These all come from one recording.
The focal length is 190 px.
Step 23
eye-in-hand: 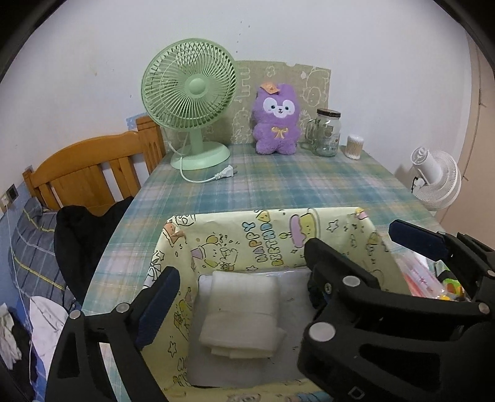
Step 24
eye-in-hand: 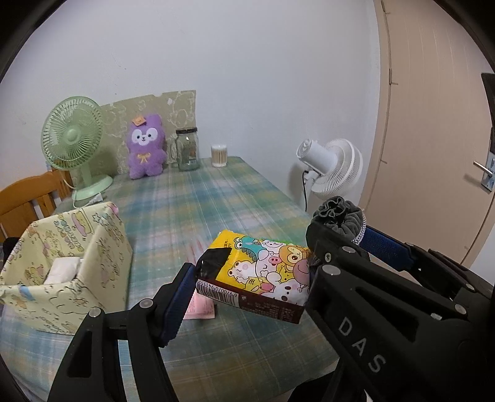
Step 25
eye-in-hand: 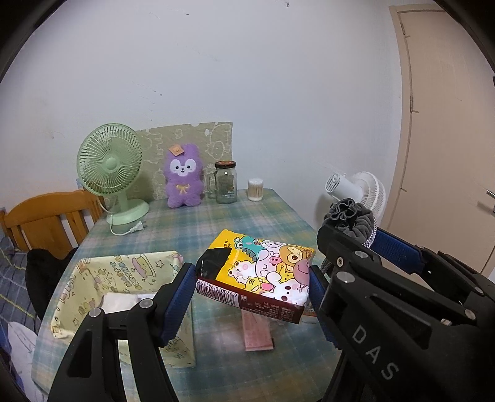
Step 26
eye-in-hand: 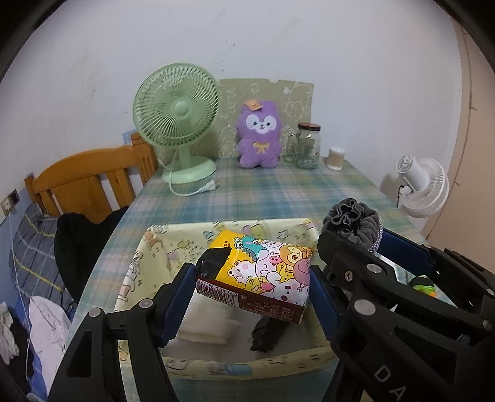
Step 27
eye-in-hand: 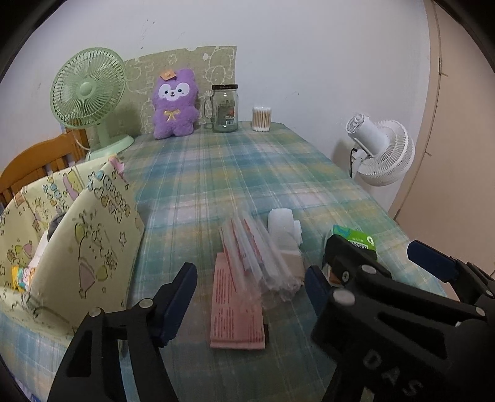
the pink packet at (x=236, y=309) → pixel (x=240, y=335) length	2.1 cm
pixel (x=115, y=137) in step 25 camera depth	39.6 cm
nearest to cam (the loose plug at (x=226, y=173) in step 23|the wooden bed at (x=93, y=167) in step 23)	The loose plug
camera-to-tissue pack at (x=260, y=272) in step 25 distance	11.0 cm
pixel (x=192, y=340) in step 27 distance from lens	11.8 cm
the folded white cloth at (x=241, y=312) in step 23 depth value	15.9 cm
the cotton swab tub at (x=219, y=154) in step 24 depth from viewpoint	60.8 cm
